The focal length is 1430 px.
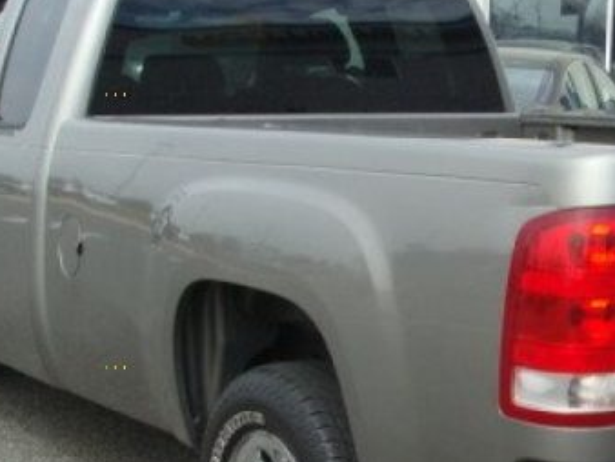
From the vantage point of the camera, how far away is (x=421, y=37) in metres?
5.56

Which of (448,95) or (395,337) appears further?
(448,95)

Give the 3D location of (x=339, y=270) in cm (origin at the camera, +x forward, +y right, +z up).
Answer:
(336, 8, -9)

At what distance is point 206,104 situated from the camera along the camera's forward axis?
503 cm

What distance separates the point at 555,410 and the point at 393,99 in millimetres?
2687

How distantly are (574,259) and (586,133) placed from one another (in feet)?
9.21

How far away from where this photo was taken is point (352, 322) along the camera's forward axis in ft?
10.9

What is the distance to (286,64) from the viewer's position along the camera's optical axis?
5.19 metres

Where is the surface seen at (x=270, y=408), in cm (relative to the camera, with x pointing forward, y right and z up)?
(364, -9, -45)

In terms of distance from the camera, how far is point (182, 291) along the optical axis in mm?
4069

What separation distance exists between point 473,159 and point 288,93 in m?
2.17

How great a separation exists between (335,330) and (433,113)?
2286 millimetres

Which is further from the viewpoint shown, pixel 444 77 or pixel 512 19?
pixel 512 19

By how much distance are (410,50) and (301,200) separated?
211 cm

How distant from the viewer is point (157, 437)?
19.8 ft

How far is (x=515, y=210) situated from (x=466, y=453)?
54 cm

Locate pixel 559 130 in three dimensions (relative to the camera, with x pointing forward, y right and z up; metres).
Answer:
(5.67, 1.00, 0.41)

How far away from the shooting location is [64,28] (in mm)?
5014

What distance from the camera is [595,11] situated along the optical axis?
63.2 ft

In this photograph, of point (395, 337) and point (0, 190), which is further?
point (0, 190)

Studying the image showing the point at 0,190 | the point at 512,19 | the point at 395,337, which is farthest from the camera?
the point at 512,19

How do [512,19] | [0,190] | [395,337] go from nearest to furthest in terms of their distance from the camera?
[395,337] < [0,190] < [512,19]

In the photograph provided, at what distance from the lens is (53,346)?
487 cm
